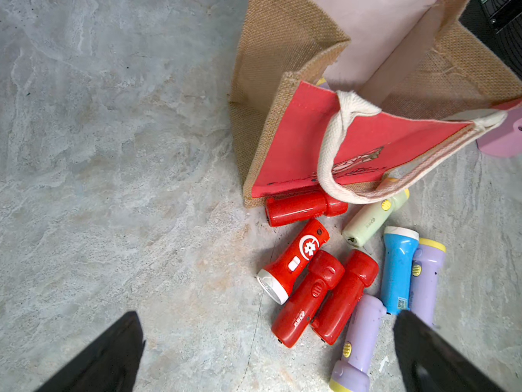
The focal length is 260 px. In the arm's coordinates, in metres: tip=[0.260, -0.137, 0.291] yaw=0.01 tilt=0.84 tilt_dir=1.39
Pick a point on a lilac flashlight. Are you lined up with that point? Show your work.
Lilac flashlight: at (350, 379)
Going straight down, the gripper lands at: (225, 285)
Error right in the picture ≈ 0.153 m
Error up in the picture ≈ -0.099 m
Picture right, in the arm's axes = (cos(yaw), sin(yaw)) = (cos(0.01), sin(0.01)) = (1.000, 0.010)
Picture up, in the arm's axes = (-sin(yaw), cos(yaw)) = (-0.010, 1.000)
Move = error right · picture right + error up · picture up = 0.153 · (1.000, 0.010) + (-0.099) · (-0.010, 1.000) = (0.154, -0.097) m
New position = tip + move = (0.260, -0.137) + (0.154, -0.097) = (0.414, -0.234) m
Distance to move = √(0.154² + (-0.097)²) = 0.182 m
Lined up (within 0.02 m)? 0.182 ≥ 0.02, so no
